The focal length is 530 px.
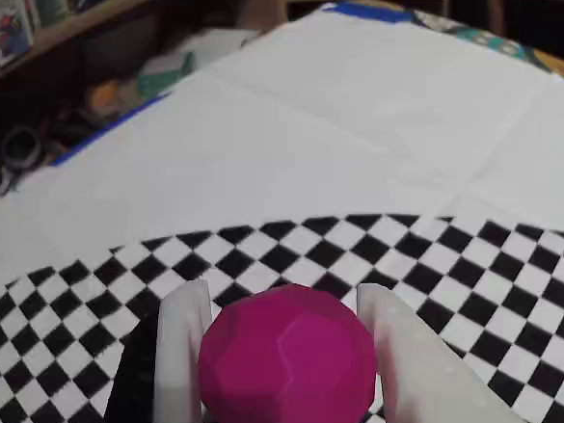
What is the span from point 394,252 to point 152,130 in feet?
0.802

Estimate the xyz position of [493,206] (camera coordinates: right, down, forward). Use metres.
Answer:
(0.147, -0.003, 0.346)

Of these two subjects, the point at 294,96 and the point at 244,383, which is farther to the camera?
the point at 294,96

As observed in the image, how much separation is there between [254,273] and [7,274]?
19.0 cm

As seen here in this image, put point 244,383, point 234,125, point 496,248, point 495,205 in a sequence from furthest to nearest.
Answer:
point 234,125 → point 495,205 → point 496,248 → point 244,383

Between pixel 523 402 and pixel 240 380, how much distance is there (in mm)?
209

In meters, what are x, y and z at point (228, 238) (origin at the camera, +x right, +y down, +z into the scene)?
(-0.036, 0.018, 0.349)

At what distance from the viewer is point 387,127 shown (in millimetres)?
424

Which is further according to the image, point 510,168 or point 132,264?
point 510,168

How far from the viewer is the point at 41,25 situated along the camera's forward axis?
0.815 meters

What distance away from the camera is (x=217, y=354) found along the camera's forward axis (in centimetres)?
9.9

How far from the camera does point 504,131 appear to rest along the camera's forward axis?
0.407m

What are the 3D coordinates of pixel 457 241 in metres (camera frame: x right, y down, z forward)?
(0.113, 0.019, 0.327)

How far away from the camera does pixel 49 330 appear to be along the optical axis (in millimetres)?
300

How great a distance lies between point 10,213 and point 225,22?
988mm

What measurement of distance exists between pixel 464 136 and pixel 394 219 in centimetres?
11.5

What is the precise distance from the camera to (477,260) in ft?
1.025

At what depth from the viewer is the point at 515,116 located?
0.422 meters

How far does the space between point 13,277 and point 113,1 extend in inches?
27.82

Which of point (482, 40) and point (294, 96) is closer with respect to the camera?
point (294, 96)

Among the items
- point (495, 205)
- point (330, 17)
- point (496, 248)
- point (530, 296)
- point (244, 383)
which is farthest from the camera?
point (330, 17)

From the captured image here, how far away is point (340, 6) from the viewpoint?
62.7cm

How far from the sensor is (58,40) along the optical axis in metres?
0.784
